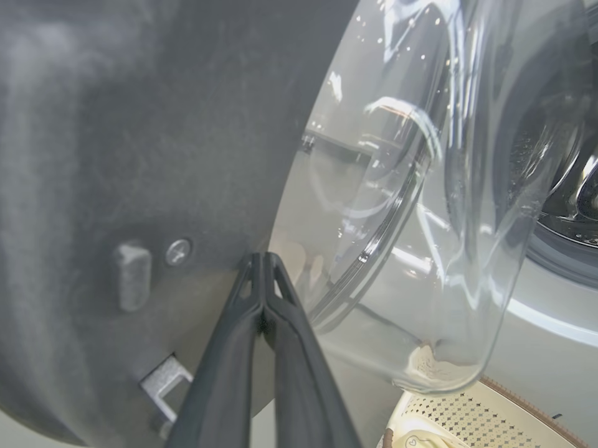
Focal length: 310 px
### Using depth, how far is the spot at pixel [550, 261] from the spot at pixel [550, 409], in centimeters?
~25.1cm

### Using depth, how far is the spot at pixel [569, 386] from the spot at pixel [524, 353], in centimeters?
~6.8cm

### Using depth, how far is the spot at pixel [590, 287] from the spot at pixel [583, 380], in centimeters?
~14.1cm

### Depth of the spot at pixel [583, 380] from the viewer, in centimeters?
~45.3cm

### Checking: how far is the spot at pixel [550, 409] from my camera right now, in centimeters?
~50.1cm

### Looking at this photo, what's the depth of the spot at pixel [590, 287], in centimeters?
~41.7cm

